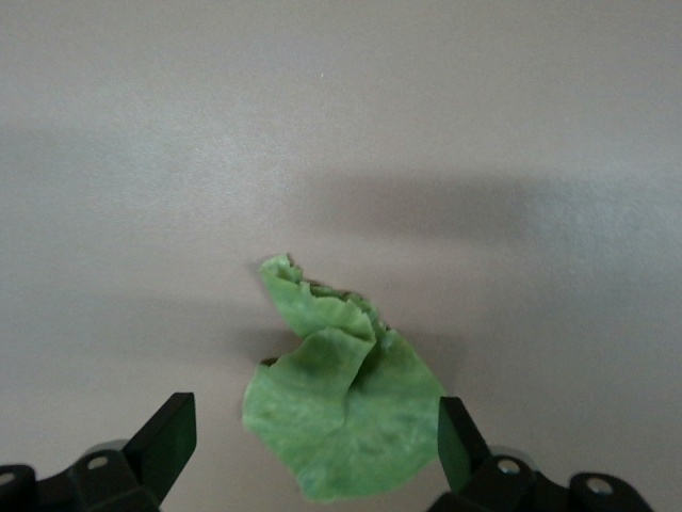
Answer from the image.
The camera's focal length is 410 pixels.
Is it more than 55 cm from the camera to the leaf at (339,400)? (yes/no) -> No.
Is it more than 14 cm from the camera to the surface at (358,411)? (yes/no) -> Yes.
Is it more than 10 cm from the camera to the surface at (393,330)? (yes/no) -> Yes.
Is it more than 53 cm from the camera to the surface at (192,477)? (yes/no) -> No.
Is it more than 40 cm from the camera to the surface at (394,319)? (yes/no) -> No.
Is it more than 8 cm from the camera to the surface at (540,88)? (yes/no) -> Yes.
